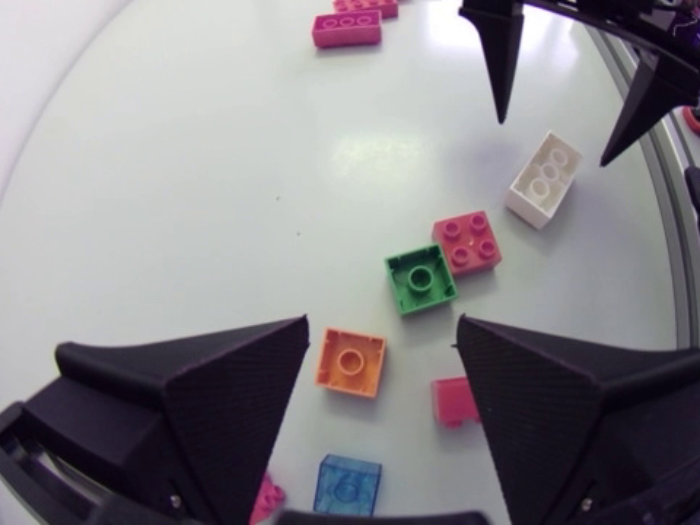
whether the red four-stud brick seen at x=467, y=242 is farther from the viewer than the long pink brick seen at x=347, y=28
No.
